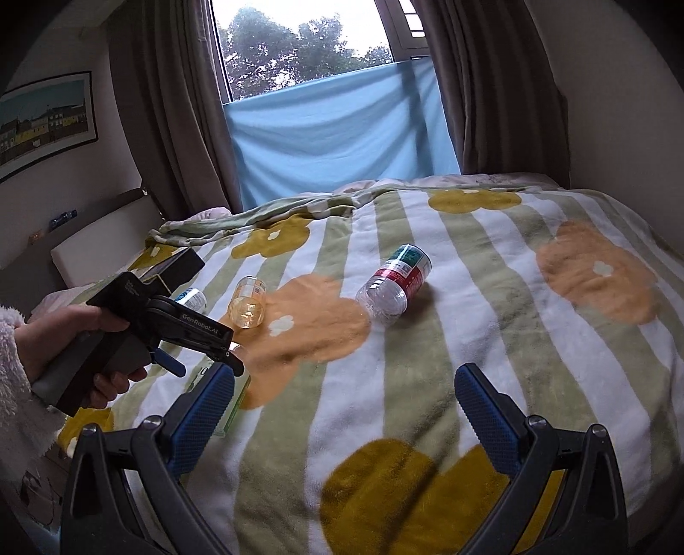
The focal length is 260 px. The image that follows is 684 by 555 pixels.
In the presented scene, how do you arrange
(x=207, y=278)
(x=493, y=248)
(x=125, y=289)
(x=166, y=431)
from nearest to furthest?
(x=166, y=431)
(x=125, y=289)
(x=493, y=248)
(x=207, y=278)

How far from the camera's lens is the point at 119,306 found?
15.1 cm

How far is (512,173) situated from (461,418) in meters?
1.11

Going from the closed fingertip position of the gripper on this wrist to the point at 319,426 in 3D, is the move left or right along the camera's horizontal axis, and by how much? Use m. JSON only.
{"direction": "left", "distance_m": 0.022}

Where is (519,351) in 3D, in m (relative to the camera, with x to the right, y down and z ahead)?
(0.196, 0.070, 0.236)

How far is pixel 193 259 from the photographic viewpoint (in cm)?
21.8

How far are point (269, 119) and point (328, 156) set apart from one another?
349mm

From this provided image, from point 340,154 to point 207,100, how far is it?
690 mm

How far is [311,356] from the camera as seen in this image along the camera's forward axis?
0.32m

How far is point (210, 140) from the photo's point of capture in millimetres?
957

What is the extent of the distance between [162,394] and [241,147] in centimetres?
118.5

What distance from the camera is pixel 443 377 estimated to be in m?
0.24

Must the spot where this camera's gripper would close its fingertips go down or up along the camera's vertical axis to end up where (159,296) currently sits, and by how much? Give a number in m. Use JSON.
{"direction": "up", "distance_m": 0.031}

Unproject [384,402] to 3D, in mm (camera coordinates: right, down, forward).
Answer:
(41, 107, 230)

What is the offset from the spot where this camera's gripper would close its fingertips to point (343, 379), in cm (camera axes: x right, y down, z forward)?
(0.1, 6.1, 14.1)

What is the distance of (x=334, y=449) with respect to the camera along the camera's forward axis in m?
0.20

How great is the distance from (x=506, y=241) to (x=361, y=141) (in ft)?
3.05

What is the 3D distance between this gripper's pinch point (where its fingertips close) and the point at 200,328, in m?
0.13

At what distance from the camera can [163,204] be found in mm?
1076

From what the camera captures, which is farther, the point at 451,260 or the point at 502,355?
the point at 451,260

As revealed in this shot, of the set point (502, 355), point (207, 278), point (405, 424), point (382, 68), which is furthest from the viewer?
point (382, 68)

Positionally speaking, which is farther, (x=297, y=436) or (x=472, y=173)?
(x=472, y=173)

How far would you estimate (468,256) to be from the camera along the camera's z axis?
1.365 feet

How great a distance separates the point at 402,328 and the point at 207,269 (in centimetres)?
55.1

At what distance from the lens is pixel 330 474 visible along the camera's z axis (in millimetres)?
179

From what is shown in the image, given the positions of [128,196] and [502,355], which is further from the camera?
[128,196]

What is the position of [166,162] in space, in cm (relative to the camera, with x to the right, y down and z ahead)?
(-88.8, -64.3, 100.2)
